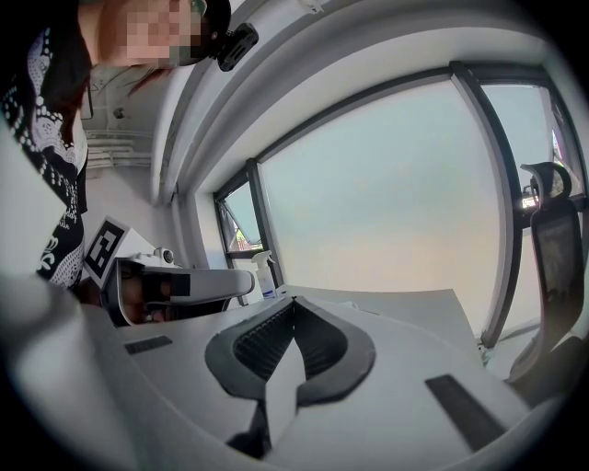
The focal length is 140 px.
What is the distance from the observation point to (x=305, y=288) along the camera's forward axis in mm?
676

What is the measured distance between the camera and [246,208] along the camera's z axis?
1.516m

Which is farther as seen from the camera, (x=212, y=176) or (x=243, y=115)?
(x=212, y=176)

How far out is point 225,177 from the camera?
53.78 inches

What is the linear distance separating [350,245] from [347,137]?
691 millimetres

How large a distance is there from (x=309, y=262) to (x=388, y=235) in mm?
598

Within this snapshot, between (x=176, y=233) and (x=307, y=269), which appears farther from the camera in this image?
(x=176, y=233)

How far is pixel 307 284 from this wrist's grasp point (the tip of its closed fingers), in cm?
109.5

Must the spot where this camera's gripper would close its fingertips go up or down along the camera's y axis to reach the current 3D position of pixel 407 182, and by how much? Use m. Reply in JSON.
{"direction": "up", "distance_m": 0.320}

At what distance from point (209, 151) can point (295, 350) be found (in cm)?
161.0

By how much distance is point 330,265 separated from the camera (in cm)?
97.2

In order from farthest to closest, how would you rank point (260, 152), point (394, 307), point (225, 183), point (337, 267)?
1. point (225, 183)
2. point (260, 152)
3. point (337, 267)
4. point (394, 307)

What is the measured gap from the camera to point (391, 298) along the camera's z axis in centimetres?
41.2

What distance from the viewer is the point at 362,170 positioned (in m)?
0.749

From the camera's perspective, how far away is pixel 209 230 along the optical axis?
1.654m

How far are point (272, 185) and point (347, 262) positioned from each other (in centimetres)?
86.9

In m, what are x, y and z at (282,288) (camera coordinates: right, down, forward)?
(-0.074, 0.306, 0.725)

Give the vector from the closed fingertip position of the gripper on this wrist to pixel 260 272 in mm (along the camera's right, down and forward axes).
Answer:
(-136, 109, 429)

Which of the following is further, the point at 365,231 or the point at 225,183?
the point at 225,183

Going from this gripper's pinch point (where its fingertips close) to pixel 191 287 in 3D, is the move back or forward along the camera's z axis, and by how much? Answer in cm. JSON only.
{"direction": "back", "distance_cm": 1.9}

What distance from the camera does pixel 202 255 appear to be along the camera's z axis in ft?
5.584

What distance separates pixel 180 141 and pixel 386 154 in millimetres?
1468

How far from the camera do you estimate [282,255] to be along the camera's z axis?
1.239m

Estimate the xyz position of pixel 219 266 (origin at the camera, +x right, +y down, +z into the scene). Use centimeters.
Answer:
(-102.5, 45.5, 169.2)

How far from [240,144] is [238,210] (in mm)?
867

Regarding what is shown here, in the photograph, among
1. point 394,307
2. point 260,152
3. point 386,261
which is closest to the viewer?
point 394,307

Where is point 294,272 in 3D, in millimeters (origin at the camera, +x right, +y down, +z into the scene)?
(-15, 354, 1184)
